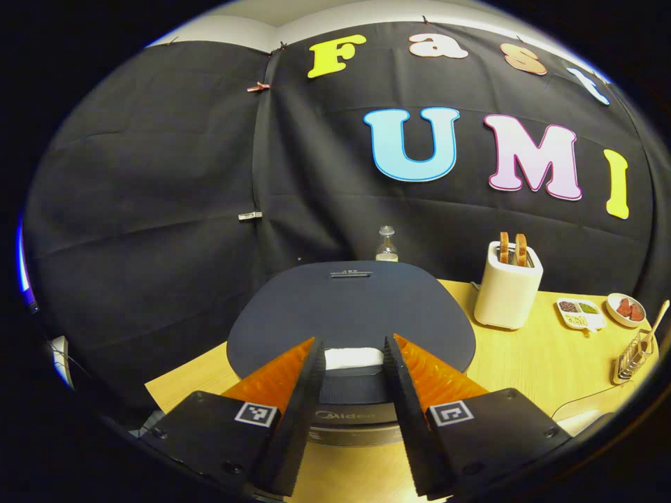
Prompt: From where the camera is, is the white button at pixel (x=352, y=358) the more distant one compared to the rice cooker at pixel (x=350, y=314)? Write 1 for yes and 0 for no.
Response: 0

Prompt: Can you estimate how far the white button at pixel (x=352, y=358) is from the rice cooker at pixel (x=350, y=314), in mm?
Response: ~63 mm

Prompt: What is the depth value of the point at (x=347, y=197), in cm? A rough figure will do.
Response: 81 cm or so.

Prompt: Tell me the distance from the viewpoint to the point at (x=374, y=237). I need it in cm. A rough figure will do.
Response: Maybe 81 cm.

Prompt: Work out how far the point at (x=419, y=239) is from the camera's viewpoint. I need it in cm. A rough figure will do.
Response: Maybe 73 cm.

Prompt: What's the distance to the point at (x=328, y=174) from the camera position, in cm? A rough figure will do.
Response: 82 cm.

